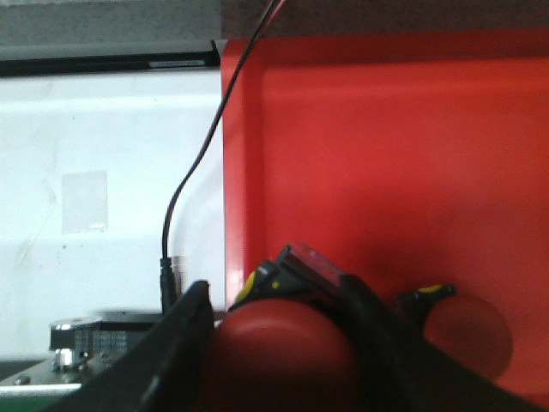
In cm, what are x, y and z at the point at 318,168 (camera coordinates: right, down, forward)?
(2.8, -1.9, 28.5)

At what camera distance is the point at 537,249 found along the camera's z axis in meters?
0.271

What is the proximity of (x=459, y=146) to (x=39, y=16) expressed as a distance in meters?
0.260

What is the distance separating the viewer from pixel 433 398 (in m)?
0.062

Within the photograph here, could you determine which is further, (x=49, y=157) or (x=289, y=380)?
(x=49, y=157)

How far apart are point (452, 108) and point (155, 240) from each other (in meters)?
0.220

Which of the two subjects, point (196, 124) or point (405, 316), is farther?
point (196, 124)

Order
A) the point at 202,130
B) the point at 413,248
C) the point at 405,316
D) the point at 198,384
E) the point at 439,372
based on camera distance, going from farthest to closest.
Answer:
1. the point at 202,130
2. the point at 413,248
3. the point at 405,316
4. the point at 198,384
5. the point at 439,372

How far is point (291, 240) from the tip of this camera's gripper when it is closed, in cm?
15.9

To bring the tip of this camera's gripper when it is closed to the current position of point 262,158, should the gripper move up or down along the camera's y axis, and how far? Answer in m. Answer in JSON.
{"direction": "up", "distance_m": 0.058}

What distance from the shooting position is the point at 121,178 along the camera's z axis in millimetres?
290

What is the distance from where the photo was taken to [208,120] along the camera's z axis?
29.6cm

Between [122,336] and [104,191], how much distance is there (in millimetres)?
113

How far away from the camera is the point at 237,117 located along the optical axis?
0.863 ft

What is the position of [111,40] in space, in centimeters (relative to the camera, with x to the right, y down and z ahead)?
(-9.6, -9.0, 24.5)

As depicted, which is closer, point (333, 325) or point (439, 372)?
point (439, 372)

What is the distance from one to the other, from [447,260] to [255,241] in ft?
0.405

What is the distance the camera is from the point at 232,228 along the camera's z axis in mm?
249

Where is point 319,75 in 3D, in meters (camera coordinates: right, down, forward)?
(0.030, -0.085, 0.295)

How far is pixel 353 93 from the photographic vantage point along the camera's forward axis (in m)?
0.293

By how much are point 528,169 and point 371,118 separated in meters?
0.108

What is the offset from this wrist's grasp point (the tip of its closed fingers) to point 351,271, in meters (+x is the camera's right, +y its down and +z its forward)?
(0.047, 0.016, 0.154)

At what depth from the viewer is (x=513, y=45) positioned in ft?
0.914

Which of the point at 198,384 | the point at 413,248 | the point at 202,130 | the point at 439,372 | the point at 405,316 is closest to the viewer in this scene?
the point at 439,372

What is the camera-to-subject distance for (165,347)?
80 millimetres

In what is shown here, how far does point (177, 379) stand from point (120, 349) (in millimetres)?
155

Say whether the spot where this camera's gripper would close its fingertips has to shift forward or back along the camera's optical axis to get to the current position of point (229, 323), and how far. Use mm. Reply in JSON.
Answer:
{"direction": "back", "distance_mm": 24}
